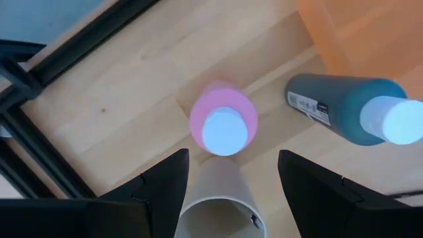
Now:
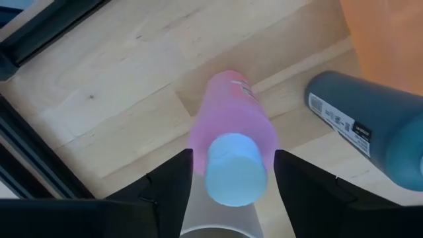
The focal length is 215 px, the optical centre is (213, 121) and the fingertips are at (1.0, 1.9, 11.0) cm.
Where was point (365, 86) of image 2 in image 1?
[324, 77]
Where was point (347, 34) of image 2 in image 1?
[312, 44]
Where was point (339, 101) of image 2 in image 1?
[307, 91]
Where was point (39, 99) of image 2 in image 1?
[58, 116]
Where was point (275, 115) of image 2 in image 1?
[263, 113]
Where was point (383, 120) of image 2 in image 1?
[334, 95]
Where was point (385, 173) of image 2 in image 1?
[341, 136]
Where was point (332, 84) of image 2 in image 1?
[302, 81]
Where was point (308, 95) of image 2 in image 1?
[287, 94]
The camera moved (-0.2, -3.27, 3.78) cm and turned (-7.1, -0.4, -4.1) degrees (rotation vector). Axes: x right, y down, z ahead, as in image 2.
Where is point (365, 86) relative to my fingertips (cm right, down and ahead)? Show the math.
Same point in image 1: (324, 77)
Lens distortion: small
Corrected for the turn = (324, 77) rotated by (7.1, 0.4, 4.1) degrees = (333, 57)
Disparity in x = 333 - 365 = -32 px
Pixels from centre = 333 - 213 = 120 px
Depth = (focal length · move right - pixels from centre · move ahead) / disparity = (215 · (-0.2) - 120 · 3.78) / (-32) = (-43 - 453.6) / (-32) = -496.6 / (-32) = 15.5 cm
Right of the camera ≈ 11.1 cm
Down from the camera ≈ -2.6 cm
From the fingertips = (right, down, depth) - fingertips = (11.1, -2.6, 15.5) - (1.0, 1.9, 11.0) = (10.1, -4.5, 4.5) cm
Between the fingers? no
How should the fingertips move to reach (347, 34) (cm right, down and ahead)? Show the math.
Same point in image 1: (312, 44)
Lens distortion: small
Corrected for the turn = (312, 44) rotated by (7.1, 0.4, 4.1) degrees = (326, 20)
Disparity in x = 326 - 347 = -21 px
Pixels from centre = 326 - 213 = 113 px
Depth = (focal length · move right - pixels from centre · move ahead) / disparity = (215 · (-0.2) - 113 · 3.78) / (-21) = (-43 - 427.14) / (-21) = -470.14 / (-21) = 22.4 cm
Right of the camera = (x - centre x) · depth / focal length = (347 - 213) · 22.4 / 215 = 14.0 cm
Down from the camera = (y - centre y) · depth / focal length = (34 - 121) · 22.4 / 215 = -9.1 cm
From the fingertips = (right, down, depth) - fingertips = (14.0, -9.1, 22.4) - (1.0, 1.9, 11.0) = (13.0, -11.0, 11.4) cm
Between the fingers? no
